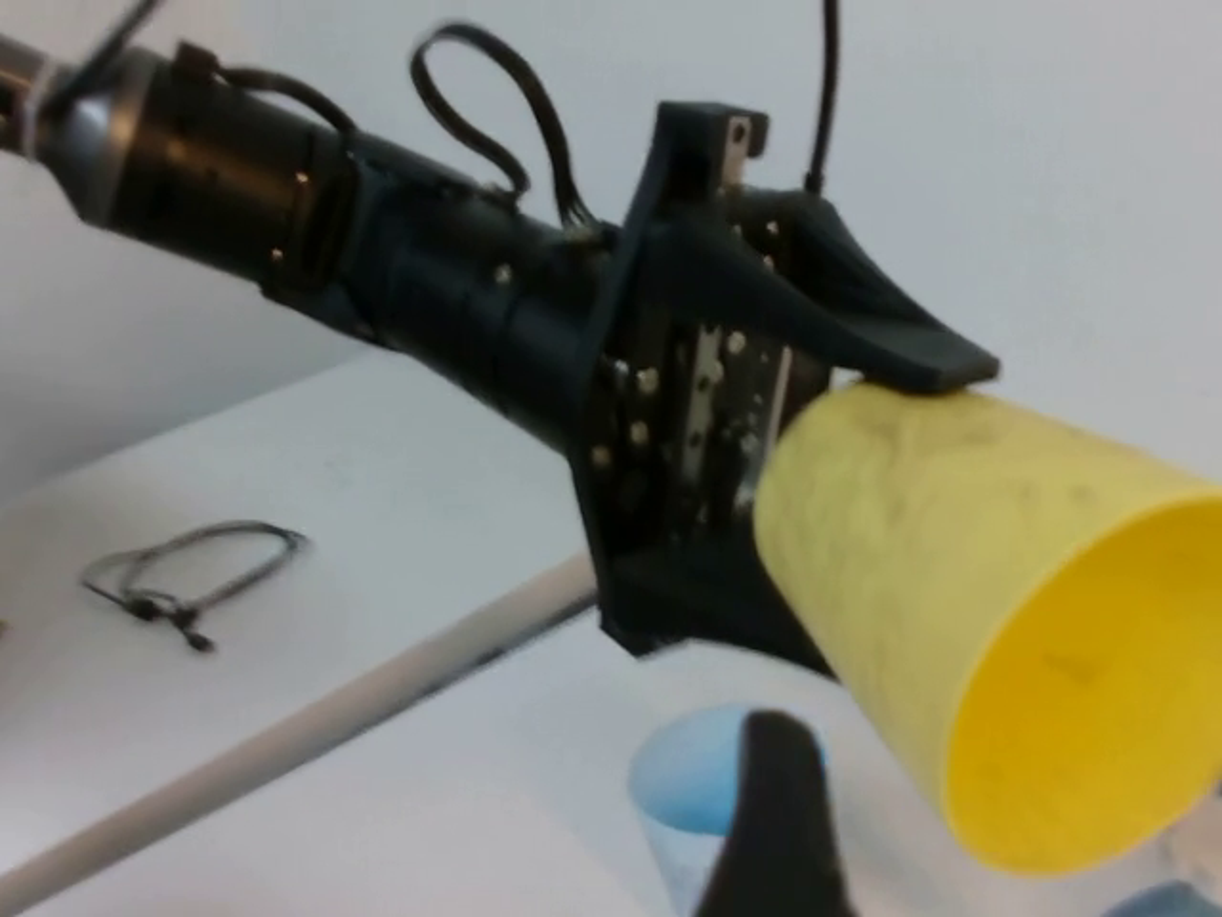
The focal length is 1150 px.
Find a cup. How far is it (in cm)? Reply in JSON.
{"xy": [991, 593], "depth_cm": 17.6}
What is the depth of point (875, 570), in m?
0.200
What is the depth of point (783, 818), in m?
0.091
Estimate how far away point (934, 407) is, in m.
0.221
